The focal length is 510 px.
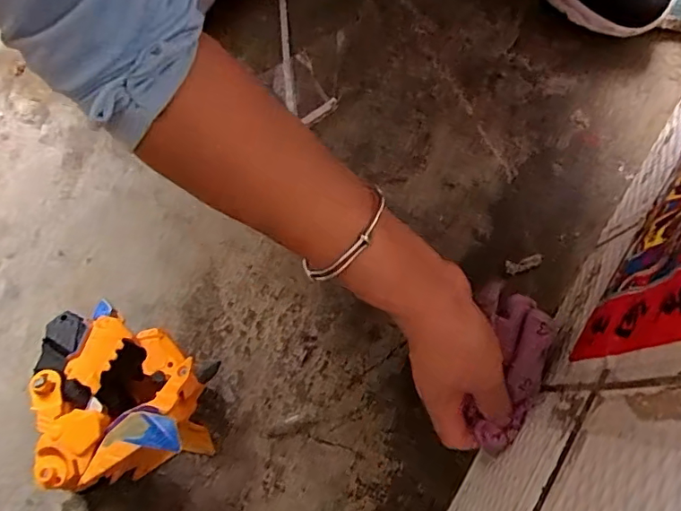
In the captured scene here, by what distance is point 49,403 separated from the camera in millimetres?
345

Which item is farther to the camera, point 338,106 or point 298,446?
point 338,106

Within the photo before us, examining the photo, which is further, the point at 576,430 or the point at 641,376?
the point at 576,430

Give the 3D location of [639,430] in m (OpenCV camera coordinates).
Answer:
(0.124, 0.072, 0.209)

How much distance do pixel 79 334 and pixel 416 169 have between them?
0.305m

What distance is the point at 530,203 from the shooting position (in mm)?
449

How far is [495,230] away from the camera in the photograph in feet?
1.444

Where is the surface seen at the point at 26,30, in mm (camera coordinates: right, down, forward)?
(-126, -90, 203)

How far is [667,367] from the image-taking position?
0.716ft

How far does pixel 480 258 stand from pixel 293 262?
0.525 feet

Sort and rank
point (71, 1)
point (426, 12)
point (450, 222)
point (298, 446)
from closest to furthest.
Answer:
1. point (71, 1)
2. point (298, 446)
3. point (450, 222)
4. point (426, 12)

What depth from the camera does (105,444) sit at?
32.1 cm

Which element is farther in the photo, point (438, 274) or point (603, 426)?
point (438, 274)

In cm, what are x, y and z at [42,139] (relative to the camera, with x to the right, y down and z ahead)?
(-27.5, -10.7, 46.8)

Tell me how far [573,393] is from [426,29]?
373mm

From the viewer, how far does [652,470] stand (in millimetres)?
186

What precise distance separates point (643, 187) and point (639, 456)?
0.280 metres

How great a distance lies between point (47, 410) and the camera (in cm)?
34.2

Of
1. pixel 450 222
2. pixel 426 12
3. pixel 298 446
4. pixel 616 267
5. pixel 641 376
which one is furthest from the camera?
pixel 426 12

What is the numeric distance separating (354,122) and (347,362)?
21.9 cm

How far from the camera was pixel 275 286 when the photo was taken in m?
0.425

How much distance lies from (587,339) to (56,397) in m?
0.353

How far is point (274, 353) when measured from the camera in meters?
0.408
